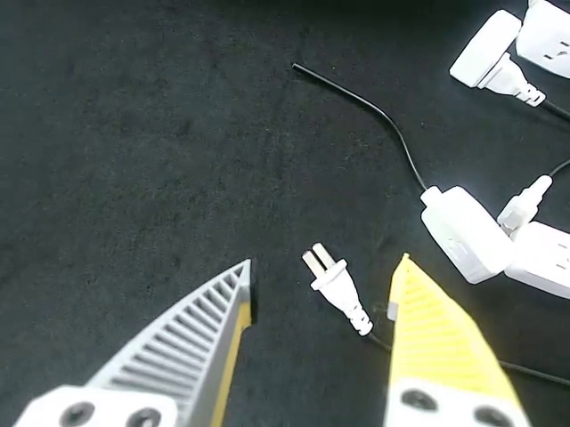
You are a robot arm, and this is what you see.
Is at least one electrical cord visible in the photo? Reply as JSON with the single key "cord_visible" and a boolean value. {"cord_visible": true}
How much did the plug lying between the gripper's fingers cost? The photo can't tell me what the plug cost.
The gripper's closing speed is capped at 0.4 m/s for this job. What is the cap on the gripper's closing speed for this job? The gripper's closing speed is capped at 0.4 m/s.
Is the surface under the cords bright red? No, it's black.
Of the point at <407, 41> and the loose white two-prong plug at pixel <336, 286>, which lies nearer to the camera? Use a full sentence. Of the point at <407, 41> and the loose white two-prong plug at pixel <336, 286>, the camera is closer to the loose white two-prong plug at pixel <336, 286>.
